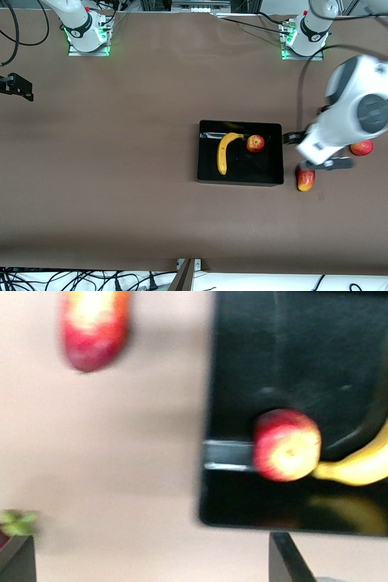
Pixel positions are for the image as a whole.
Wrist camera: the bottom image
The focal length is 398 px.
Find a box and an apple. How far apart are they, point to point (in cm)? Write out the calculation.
Box: at (298, 338), depth ≈ 41.9 cm
Apple: at (286, 446), depth ≈ 40.0 cm
Gap across the image ≈ 11.2 cm
Depth gap = 41.9 - 40.0 = 1.9 cm
Straight-line distance = sqrt(gap across the image^2 + depth gap^2) = sqrt(11.2^2 + 1.9^2) = 11.4 cm
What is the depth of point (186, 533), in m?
0.503
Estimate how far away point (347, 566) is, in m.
0.512
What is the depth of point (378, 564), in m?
0.510
